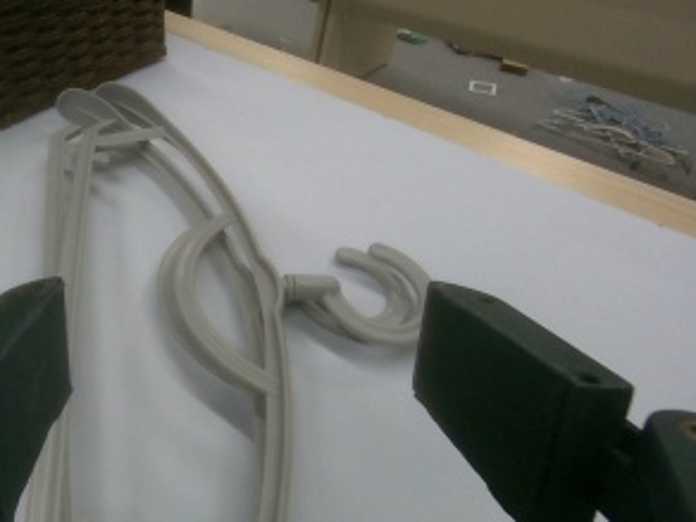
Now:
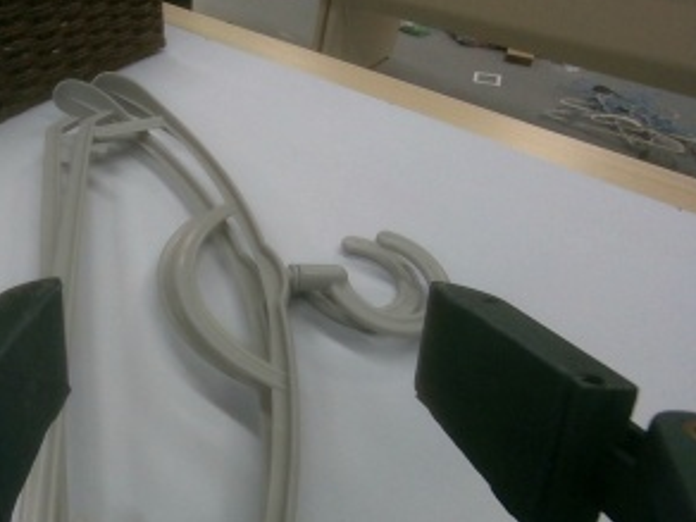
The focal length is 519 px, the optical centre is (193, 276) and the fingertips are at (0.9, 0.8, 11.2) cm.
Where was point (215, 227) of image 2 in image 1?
[214, 237]
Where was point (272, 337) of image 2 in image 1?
[267, 345]
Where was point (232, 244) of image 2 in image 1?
[229, 253]
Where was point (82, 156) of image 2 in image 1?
[85, 164]
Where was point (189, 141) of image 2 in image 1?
[189, 151]
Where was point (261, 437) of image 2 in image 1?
[255, 440]
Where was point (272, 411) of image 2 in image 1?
[266, 415]
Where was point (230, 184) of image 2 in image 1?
[228, 195]
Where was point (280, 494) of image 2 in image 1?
[272, 495]
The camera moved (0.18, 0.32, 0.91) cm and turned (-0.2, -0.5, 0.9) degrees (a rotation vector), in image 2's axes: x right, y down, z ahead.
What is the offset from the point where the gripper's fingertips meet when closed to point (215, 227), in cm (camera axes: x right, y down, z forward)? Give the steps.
In image 1: (214, 237)
Lens distortion: small
With the camera's turn undone = (214, 237) rotated by (0.2, 0.5, -0.9) degrees = (218, 235)
Shift in y = 235 - 227 = 8 px, too small to triangulate
Depth: about 28.1 cm
Right of the camera = (x - centre x) * depth / focal length = (215 - 193) * 28.1 / 519 = 1.2 cm
Down from the camera = (y - centre y) * depth / focal length = (227 - 276) * 28.1 / 519 = -2.7 cm
From the fingertips = (right, down, depth) - fingertips = (1.2, -2.7, 28.1) - (0.9, 0.8, 11.2) = (0.3, -3.5, 16.9) cm
Between the fingers? no
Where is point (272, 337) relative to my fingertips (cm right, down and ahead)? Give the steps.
In image 1: (267, 345)
Lens distortion: small
With the camera's turn undone = (267, 345) rotated by (0.2, 0.5, -0.9) degrees = (273, 342)
Shift in y = 342 - 337 = 5 px, too small to triangulate
Depth: about 22.9 cm
Right of the camera = (x - centre x) * depth / focal length = (272 - 193) * 22.9 / 519 = 3.5 cm
Down from the camera = (y - centre y) * depth / focal length = (337 - 276) * 22.9 / 519 = 2.7 cm
From the fingertips = (right, down, depth) - fingertips = (3.5, 2.7, 22.9) - (0.9, 0.8, 11.2) = (2.6, 1.9, 11.7) cm
Between the fingers? no
